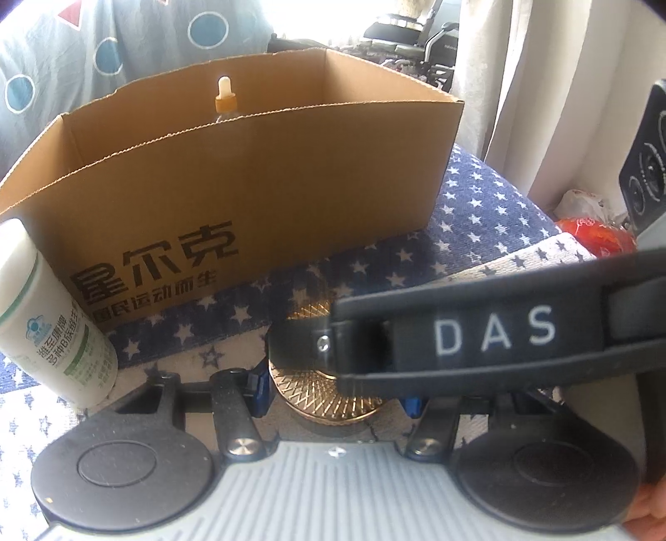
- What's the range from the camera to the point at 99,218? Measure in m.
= 0.12
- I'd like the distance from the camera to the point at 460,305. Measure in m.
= 0.05
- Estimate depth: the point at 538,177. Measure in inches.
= 39
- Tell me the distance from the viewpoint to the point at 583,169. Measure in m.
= 1.12
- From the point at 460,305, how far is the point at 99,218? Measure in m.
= 0.16
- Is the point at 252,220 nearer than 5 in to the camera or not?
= no
